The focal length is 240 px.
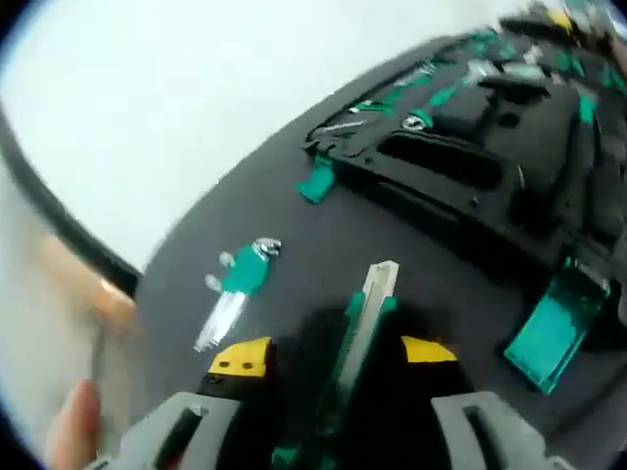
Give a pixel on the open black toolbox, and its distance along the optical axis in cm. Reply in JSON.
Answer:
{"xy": [491, 159], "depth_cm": 10.6}

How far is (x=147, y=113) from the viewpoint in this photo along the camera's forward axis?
1.201ft

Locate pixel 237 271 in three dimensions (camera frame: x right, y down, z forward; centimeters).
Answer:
(-7.8, 3.7, 23.0)

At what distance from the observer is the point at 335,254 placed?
7.24 inches

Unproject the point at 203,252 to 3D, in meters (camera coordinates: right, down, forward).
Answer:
(-0.161, 0.025, 0.316)

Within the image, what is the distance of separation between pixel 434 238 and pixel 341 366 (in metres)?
0.10

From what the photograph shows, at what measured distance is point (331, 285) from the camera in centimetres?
16.8

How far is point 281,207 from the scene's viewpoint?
274mm

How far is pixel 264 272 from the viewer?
0.21 m

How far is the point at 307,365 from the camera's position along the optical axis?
0.14m

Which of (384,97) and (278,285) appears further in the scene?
(384,97)

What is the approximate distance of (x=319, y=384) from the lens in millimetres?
124

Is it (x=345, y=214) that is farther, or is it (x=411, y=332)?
(x=345, y=214)

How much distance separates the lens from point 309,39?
0.43 metres

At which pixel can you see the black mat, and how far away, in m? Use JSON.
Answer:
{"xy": [303, 237], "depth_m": 0.217}

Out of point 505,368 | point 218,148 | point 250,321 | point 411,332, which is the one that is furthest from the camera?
point 218,148

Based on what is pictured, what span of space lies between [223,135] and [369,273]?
48.2 centimetres

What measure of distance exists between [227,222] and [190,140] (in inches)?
10.55

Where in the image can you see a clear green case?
(550, 322)

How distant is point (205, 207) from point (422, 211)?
1.365ft

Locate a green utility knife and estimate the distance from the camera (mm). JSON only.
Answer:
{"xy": [360, 323], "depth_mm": 117}
